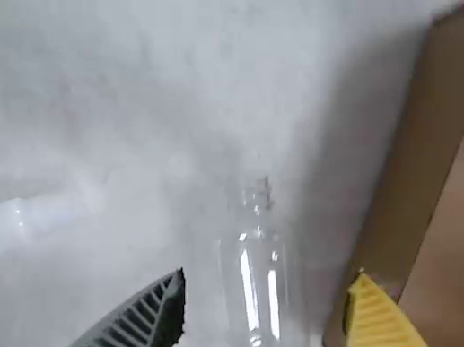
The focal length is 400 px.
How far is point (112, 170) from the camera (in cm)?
19.3
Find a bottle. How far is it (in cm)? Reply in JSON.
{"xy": [267, 340], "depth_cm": 21.6}
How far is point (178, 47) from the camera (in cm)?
18.1
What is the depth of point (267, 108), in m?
0.187
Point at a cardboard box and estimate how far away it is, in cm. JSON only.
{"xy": [455, 309], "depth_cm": 21.0}
